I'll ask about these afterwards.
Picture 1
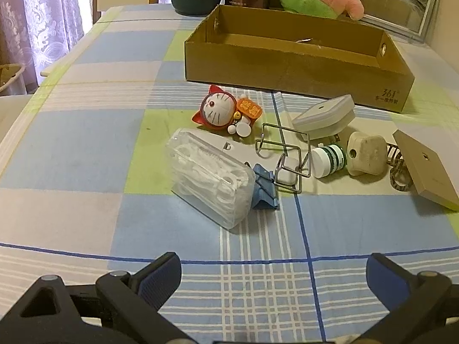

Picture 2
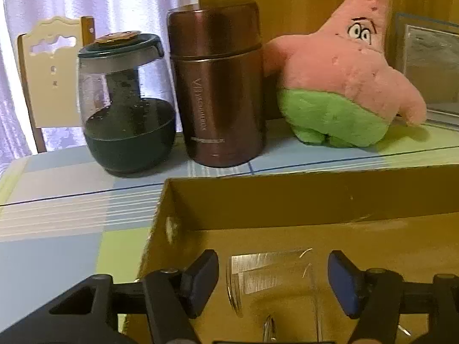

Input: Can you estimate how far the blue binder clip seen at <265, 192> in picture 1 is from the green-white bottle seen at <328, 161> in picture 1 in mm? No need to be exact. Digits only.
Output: 74
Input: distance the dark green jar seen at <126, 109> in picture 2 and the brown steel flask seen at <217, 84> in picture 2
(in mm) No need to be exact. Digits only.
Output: 116
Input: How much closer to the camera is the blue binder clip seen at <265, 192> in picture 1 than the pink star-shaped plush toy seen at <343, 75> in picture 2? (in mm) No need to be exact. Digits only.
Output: 50
